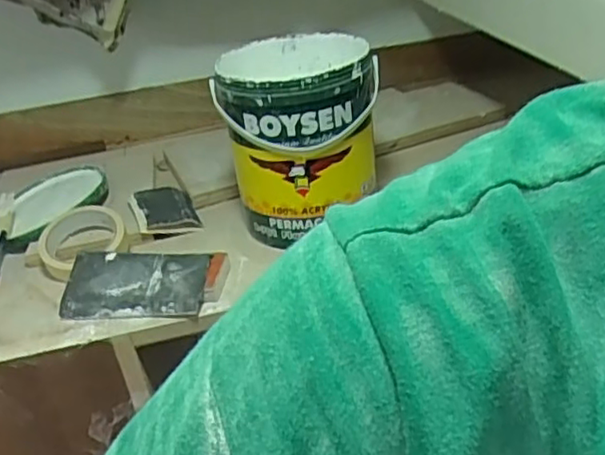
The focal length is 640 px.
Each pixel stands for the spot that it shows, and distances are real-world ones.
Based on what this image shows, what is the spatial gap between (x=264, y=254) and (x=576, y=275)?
0.548 metres

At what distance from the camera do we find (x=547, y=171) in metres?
0.194

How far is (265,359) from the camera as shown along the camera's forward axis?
193 mm

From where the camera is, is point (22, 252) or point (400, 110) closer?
point (22, 252)

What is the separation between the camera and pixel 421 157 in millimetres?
924

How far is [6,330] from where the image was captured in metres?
0.634

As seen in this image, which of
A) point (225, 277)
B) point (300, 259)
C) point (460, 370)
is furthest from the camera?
point (225, 277)

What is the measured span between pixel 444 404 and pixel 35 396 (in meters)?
0.549

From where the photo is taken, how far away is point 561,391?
7.14 inches

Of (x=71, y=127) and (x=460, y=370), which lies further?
(x=71, y=127)

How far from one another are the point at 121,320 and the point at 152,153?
0.322m

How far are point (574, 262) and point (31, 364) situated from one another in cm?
54.8

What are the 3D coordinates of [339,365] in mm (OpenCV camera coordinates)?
(10, 39, 179)

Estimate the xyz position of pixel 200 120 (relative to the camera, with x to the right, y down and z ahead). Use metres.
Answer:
(-0.154, -0.161, 0.965)

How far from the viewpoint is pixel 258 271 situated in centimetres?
70.6

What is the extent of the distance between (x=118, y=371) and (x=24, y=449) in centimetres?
13.3

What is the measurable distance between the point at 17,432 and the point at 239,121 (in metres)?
0.381

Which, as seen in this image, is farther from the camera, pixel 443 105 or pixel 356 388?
pixel 443 105

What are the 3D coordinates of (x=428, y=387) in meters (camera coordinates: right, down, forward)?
(0.034, 0.044, 0.175)

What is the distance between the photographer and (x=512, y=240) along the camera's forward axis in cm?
18.2

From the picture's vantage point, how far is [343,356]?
0.179 m

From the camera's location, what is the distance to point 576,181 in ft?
0.628

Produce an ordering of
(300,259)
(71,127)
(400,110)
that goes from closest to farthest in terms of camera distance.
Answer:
(300,259), (71,127), (400,110)
